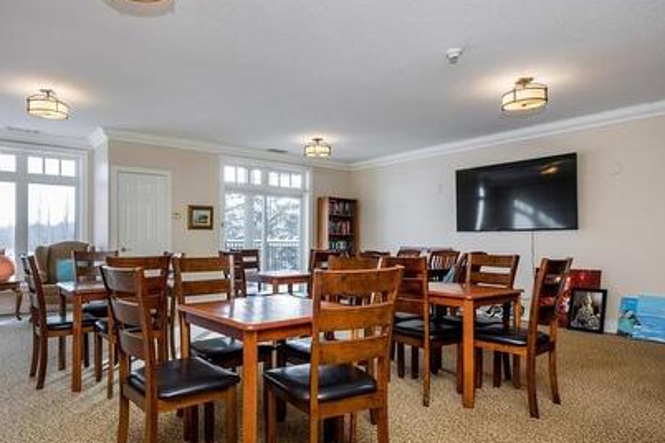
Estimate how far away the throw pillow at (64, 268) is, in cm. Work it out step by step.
Endpoints: (64, 258), (64, 282)
Physical span: about 33.5 cm
Apparent span = 282 - 258 = 24 px
Focal length: about 440 px
Distance from the camera = focal length * physical span / apparent span = 440 * 33.5 / 24 = 614.2 cm
